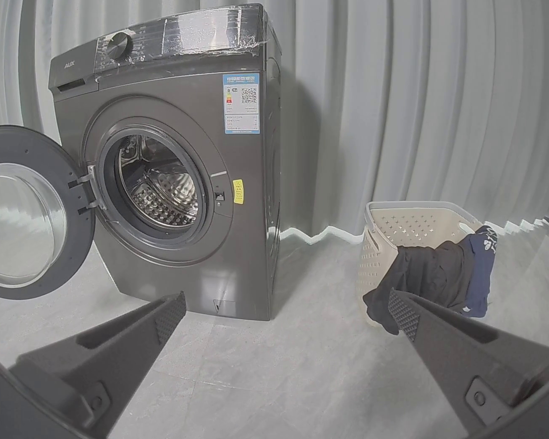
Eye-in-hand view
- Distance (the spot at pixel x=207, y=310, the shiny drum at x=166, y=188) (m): 0.471
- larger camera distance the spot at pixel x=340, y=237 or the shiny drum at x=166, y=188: spot at pixel x=340, y=237
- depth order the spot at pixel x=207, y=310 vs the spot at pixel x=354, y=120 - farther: spot at pixel x=354, y=120
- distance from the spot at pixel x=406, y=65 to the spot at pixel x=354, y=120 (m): 0.338
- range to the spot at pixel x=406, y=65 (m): 0.677
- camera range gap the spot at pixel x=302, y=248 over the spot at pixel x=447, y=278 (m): 0.588
